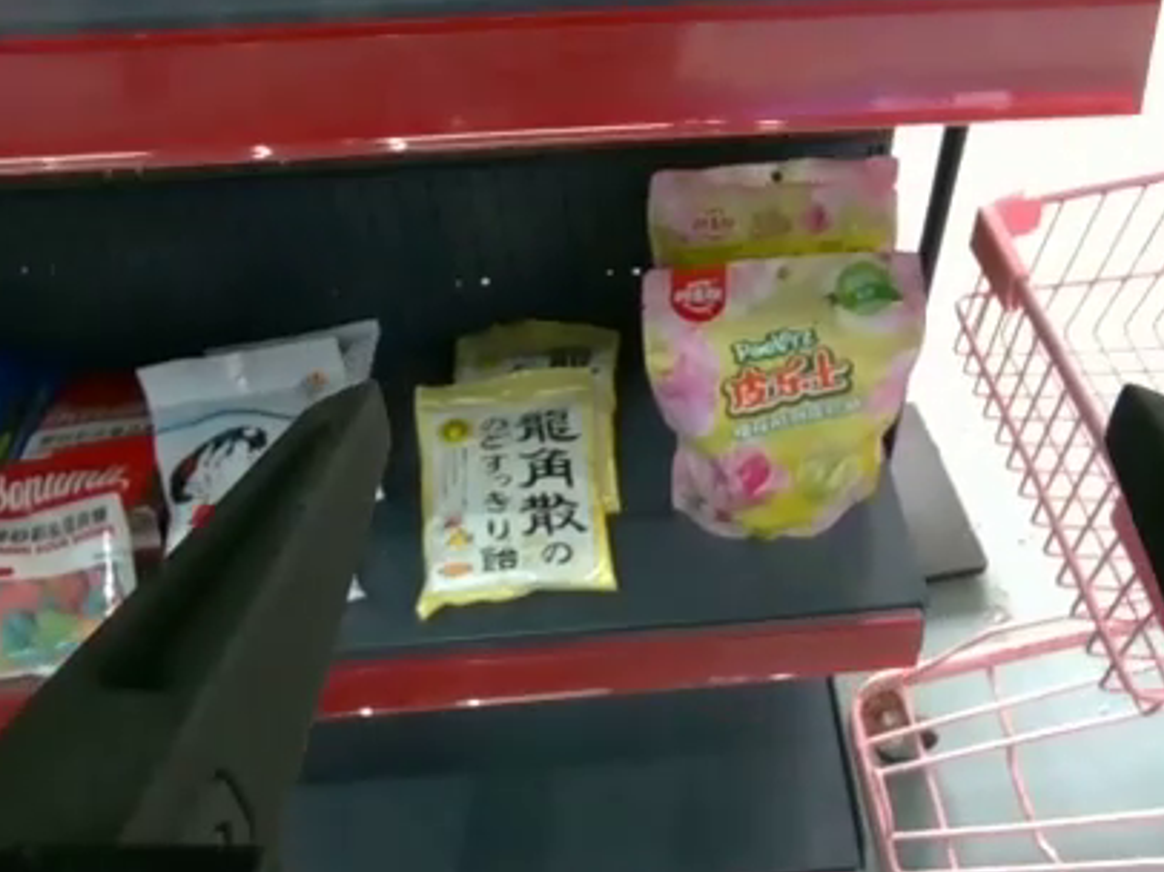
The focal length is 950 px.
> Grasp planning: width of the yellow bag located at (517, 537)?
Options: 4.8 inches | 17.5 inches | 9.2 inches
4.8 inches
